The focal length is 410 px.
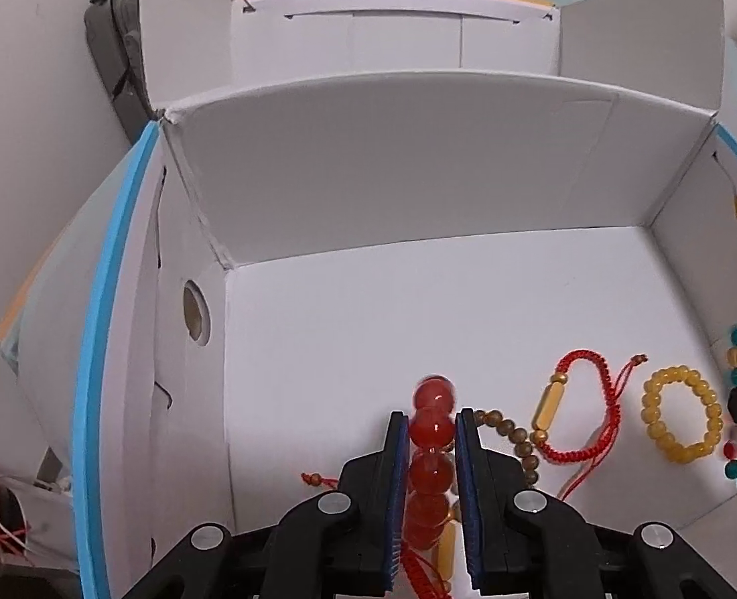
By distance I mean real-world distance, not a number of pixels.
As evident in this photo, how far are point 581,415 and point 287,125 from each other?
219 mm

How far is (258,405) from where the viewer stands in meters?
0.214

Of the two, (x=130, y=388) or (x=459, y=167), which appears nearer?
(x=130, y=388)

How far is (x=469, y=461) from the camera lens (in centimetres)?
8.8

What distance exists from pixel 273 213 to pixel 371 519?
0.627 feet

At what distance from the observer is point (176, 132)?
0.171 meters

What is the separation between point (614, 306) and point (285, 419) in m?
0.219

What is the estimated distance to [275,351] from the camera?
231mm

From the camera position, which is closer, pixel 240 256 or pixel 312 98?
pixel 312 98

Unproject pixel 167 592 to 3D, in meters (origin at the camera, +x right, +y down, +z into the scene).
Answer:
(-0.037, 0.048, 0.051)

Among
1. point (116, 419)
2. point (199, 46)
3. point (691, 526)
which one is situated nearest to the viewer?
point (116, 419)

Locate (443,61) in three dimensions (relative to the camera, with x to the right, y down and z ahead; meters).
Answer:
(0.067, -0.244, 0.367)

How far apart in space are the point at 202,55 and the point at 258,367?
0.709 ft

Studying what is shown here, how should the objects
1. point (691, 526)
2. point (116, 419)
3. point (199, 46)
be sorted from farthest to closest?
point (199, 46), point (691, 526), point (116, 419)

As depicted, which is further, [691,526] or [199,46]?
[199,46]

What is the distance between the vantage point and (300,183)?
0.216 m

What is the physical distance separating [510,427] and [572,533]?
14.7cm

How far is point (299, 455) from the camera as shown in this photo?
0.199 m

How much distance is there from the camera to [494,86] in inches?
7.04

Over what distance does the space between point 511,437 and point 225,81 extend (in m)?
0.352

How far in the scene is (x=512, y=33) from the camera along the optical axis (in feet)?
1.167

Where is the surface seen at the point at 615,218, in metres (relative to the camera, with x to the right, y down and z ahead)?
(0.185, -0.066, 0.270)

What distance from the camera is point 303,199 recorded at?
0.741 feet
